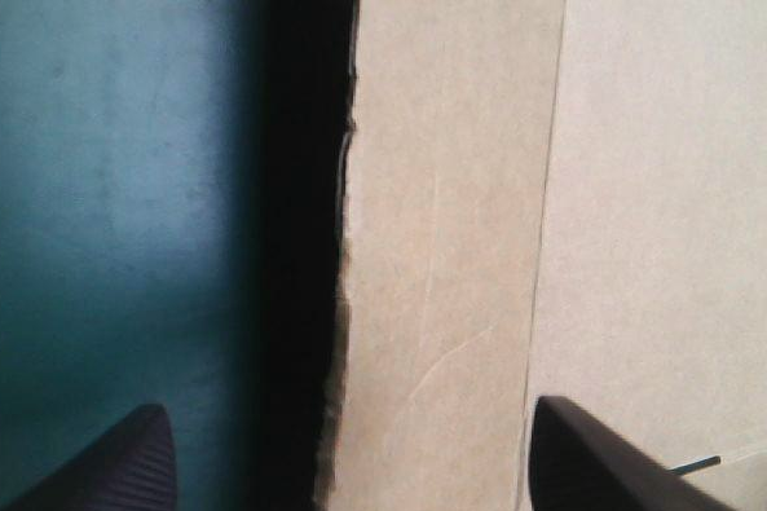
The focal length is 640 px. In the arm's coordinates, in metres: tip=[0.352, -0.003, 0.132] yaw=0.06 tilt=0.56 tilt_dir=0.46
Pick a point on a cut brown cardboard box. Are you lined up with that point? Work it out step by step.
Cut brown cardboard box: at (555, 194)
Spot straight below the gripper: (256, 380)
Offset right in the image ≈ 0.107 m
Offset up in the image ≈ 0.043 m
Image right, in the arm's axes = (cos(yaw), sin(yaw)) = (cos(0.06), sin(0.06)) = (0.998, 0.060)
Image up, in the arm's axes = (-sin(yaw), cos(yaw)) = (-0.060, 0.998)
Move = offset right * image right + offset up * image up = 0.107 * (0.998, 0.060) + 0.043 * (-0.060, 0.998) = (0.104, 0.049) m
Target = tip + move = (0.352, -0.003) + (0.104, 0.049) = (0.456, 0.046) m
Distance to move = sqrt(0.104^2 + 0.049^2) = 0.115 m
Lined up (within 0.02 m)? 0.115 >= 0.02, so no
